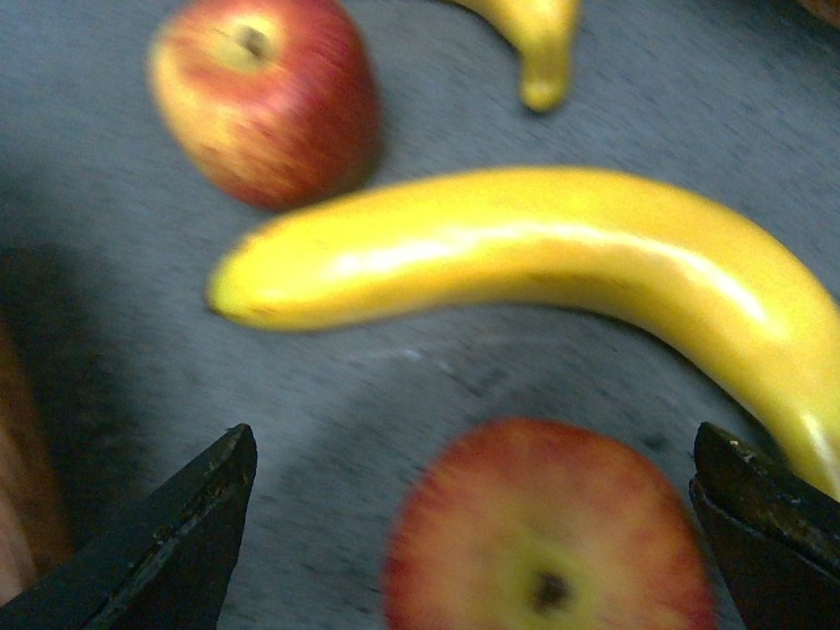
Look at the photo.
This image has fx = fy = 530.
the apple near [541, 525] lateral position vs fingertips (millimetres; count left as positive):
-14
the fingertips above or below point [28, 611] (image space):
above
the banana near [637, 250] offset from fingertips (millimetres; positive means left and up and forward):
-50, +15, +55
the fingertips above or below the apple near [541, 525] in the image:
above
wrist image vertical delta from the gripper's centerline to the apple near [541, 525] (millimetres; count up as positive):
-11
